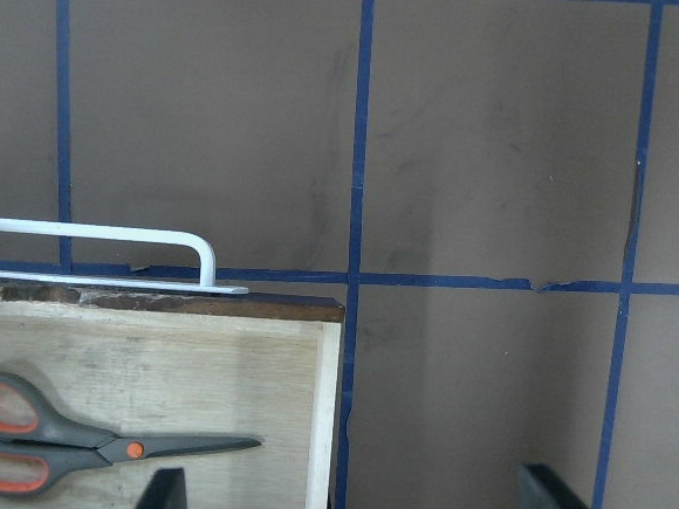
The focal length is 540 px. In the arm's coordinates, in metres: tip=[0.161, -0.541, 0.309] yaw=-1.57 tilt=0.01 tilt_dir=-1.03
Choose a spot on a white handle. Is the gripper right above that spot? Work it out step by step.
White handle: pixel (84, 231)
Where the gripper would land: (325, 357)
Offset right in the image ≈ -0.137 m
Offset up in the image ≈ 0.075 m
Image right, in the arm's axes = (cos(yaw), sin(yaw)) = (cos(-1.57), sin(-1.57)) = (0.001, -1.000)
Image up, in the arm's axes = (-sin(yaw), cos(yaw)) = (1.000, 0.001)
Move = offset right · image right + offset up · image up = -0.137 · (0.001, -1.000) + 0.075 · (1.000, 0.001) = (0.075, 0.137) m
Target = tip + move = (0.161, -0.541) + (0.075, 0.137) = (0.236, -0.404) m
Length of the move = √(0.075² + 0.137²) = 0.156 m
Lined up (within 0.02 m)? 0.156 ≥ 0.02, so no
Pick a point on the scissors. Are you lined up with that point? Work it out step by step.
Scissors: pixel (60, 435)
Where the gripper would land: (325, 357)
Offset right in the image ≈ -0.168 m
Offset up in the image ≈ -0.055 m
Image right, in the arm's axes = (cos(yaw), sin(yaw)) = (cos(-1.57), sin(-1.57)) = (0.001, -1.000)
Image up, in the arm's axes = (-sin(yaw), cos(yaw)) = (1.000, 0.001)
Move = offset right · image right + offset up · image up = -0.168 · (0.001, -1.000) + (-0.055) · (1.000, 0.001) = (-0.055, 0.168) m
Target = tip + move = (0.161, -0.541) + (-0.055, 0.168) = (0.106, -0.373) m
Length of the move = √((-0.055)² + 0.168²) = 0.177 m
Lined up (within 0.02 m)? 0.177 ≥ 0.02, so no
